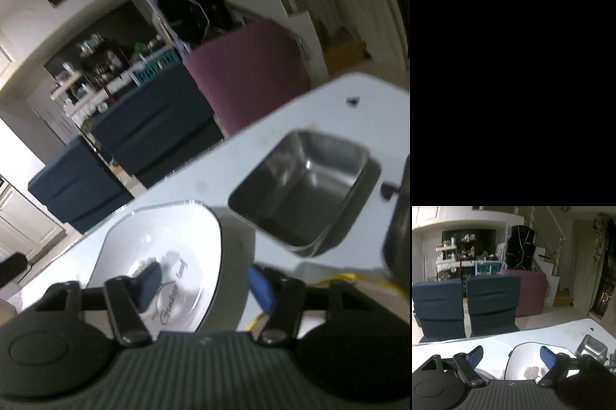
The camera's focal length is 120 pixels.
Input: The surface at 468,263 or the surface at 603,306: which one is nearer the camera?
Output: The surface at 468,263.
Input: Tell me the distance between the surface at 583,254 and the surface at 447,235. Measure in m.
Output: Around 2.7 meters.
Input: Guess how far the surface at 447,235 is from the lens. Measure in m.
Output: Around 1.4 meters.
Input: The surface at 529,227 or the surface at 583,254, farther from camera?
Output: The surface at 583,254.
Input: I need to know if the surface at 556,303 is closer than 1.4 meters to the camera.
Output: No.
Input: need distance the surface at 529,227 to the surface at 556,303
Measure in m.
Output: Around 1.7 meters.
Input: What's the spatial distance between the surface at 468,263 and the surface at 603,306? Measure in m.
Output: Around 2.7 meters.
